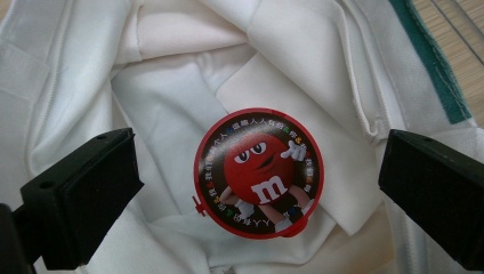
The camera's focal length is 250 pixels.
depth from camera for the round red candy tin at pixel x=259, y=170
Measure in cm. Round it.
12 cm

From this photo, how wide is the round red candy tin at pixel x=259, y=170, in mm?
63 mm

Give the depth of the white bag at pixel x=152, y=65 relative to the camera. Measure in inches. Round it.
8 in

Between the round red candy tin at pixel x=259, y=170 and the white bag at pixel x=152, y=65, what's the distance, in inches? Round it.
6 in

